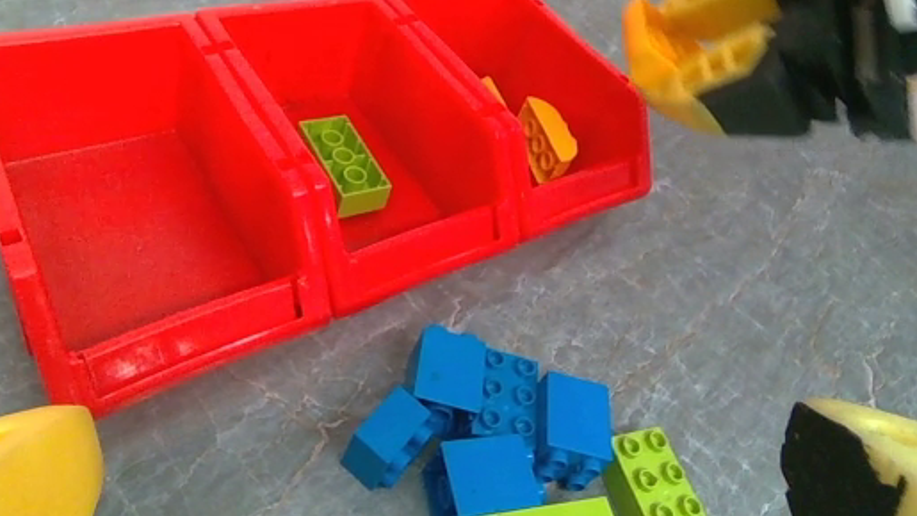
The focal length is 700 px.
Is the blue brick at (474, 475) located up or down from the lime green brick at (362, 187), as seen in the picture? Down.
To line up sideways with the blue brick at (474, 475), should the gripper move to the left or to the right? Right.
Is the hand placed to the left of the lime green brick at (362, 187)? Nope.
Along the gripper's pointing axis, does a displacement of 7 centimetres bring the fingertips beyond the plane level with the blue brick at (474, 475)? Nope.
